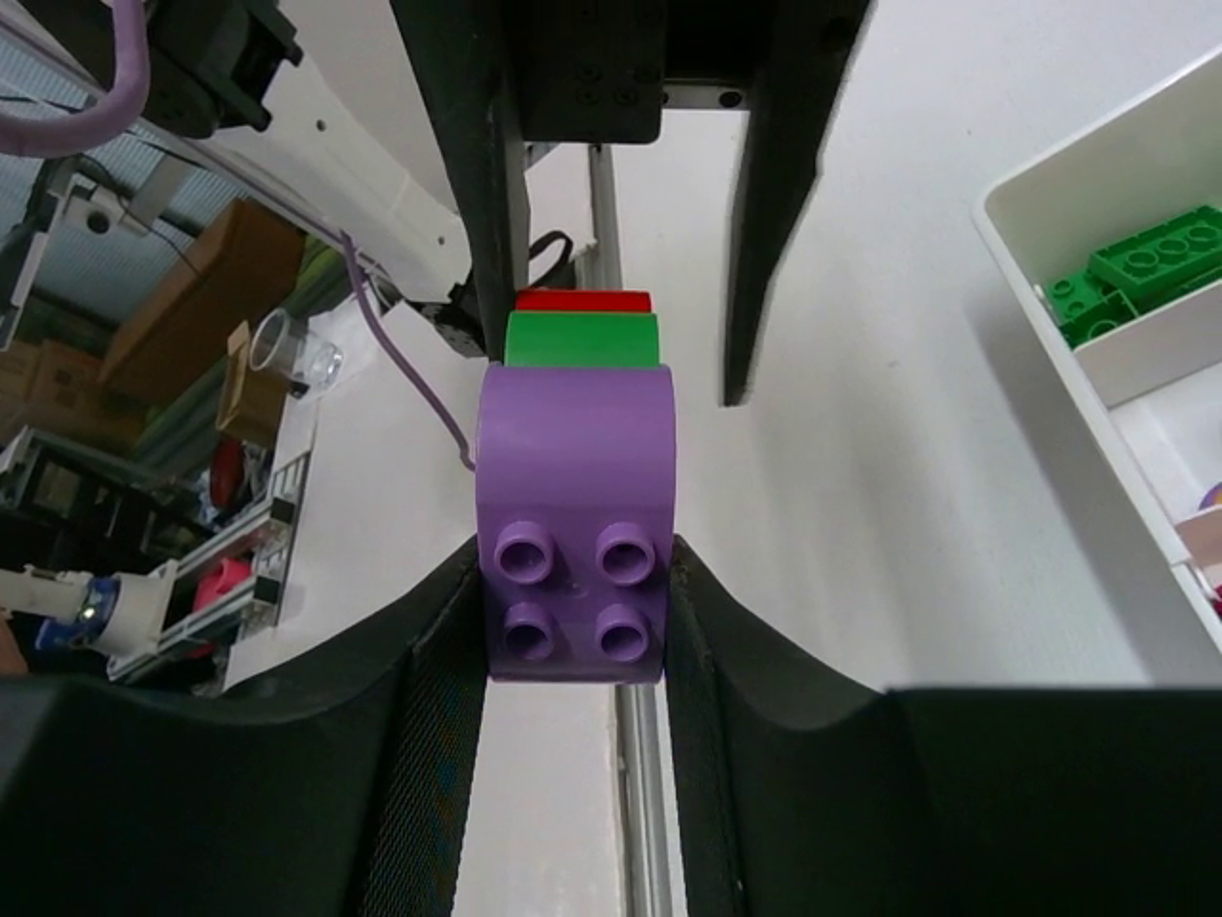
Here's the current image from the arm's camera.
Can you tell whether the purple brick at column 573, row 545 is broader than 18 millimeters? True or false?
True
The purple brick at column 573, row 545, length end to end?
54 millimeters
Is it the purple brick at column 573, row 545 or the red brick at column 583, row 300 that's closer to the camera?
The purple brick
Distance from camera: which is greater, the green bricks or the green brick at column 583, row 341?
The green bricks
